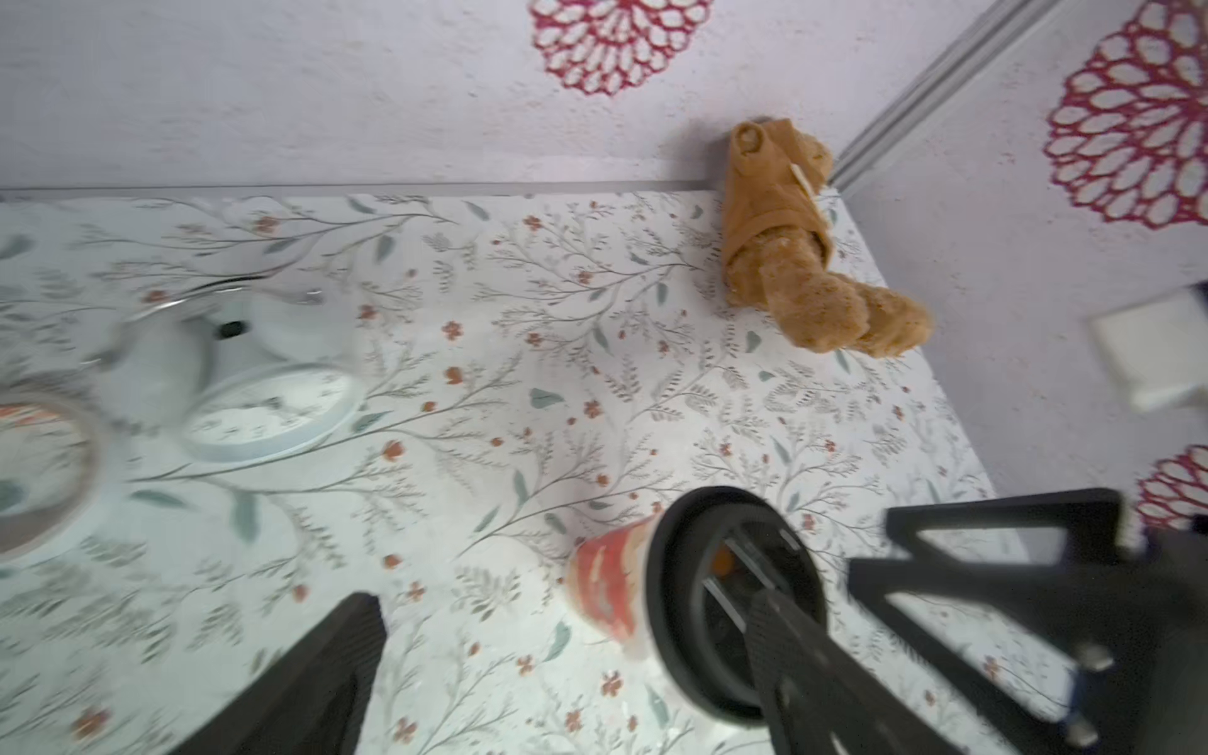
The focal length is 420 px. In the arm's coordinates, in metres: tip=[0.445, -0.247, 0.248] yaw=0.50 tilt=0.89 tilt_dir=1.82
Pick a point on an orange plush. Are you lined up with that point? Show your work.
Orange plush: at (832, 313)
Where the gripper would land if lowered straight down: (478, 574)
Offset right in the picture: about 0.272 m
Offset up in the picture: about 0.191 m
Picture right, in the arm's axes = (cos(yaw), sin(yaw)) = (cos(0.50), sin(0.50)) = (0.878, 0.479)
Picture up, in the arm's axes = (-sin(yaw), cos(yaw)) = (-0.479, 0.878)
Move = offset right * picture right + offset up * picture up = 0.272 * (0.878, 0.479) + 0.191 * (-0.479, 0.878) = (0.147, 0.298) m
Target = tip + move = (0.445, -0.247) + (0.147, 0.298) = (0.592, 0.051) m
Length of the move = sqrt(0.147^2 + 0.298^2) = 0.332 m
Lined up (within 0.02 m)? 0.332 >= 0.02, so no
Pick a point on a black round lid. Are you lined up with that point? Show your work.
Black round lid: at (727, 548)
Where the gripper would land if lowered straight down: (478, 574)
Offset right in the picture: about 0.085 m
Offset up in the picture: about 0.013 m
Picture right, in the arm's axes = (cos(yaw), sin(yaw)) = (cos(0.50), sin(0.50)) = (0.878, 0.479)
Picture up, in the arm's axes = (-sin(yaw), cos(yaw)) = (-0.479, 0.878)
Move = offset right * picture right + offset up * picture up = 0.085 * (0.878, 0.479) + 0.013 * (-0.479, 0.878) = (0.068, 0.052) m
Target = tip + move = (0.445, -0.247) + (0.068, 0.052) = (0.513, -0.195) m
Length of the move = sqrt(0.068^2 + 0.052^2) = 0.086 m
Lined up (within 0.02 m)? 0.086 >= 0.02, so no
